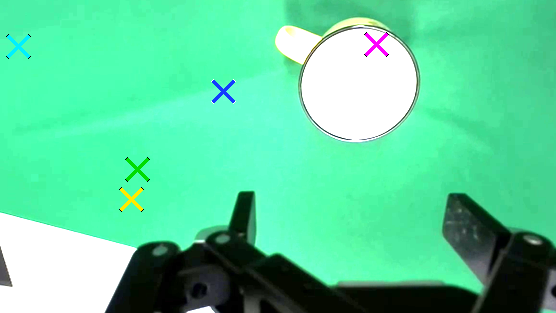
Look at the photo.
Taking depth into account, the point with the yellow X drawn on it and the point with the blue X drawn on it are 22.9 cm apart.
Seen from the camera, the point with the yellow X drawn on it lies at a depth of 51.3 cm.
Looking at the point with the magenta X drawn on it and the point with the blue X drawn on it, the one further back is the point with the blue X drawn on it.
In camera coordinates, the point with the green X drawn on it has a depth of 48.3 cm.
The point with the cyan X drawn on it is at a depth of 42.6 cm.
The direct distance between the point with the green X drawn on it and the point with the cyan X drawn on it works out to 19.5 cm.
